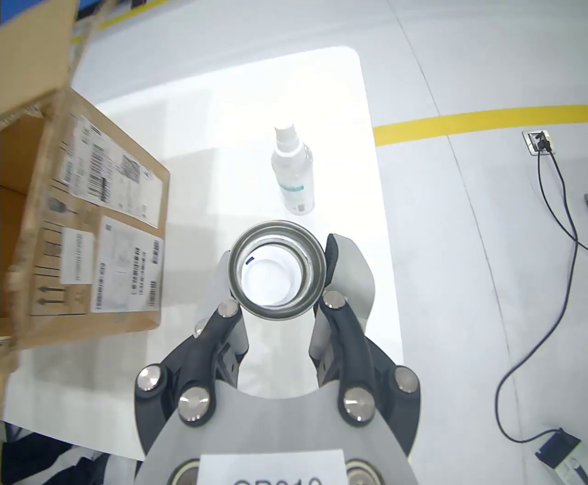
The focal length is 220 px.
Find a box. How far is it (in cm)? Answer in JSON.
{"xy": [93, 221], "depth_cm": 21.5}
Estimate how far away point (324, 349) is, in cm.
8.8
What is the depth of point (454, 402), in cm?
66.4
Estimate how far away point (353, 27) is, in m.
1.132
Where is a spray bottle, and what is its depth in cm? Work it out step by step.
Pixel: (294, 175)
Edge pixels: (273, 170), (312, 169)
Size in the image = √((312 - 273)² + (170 - 169)²) = 39 px
Real size ≈ 3.7 cm
Depth = focal length × real size / size in the image = 220 × 3.7 / 39 = 20.9 cm
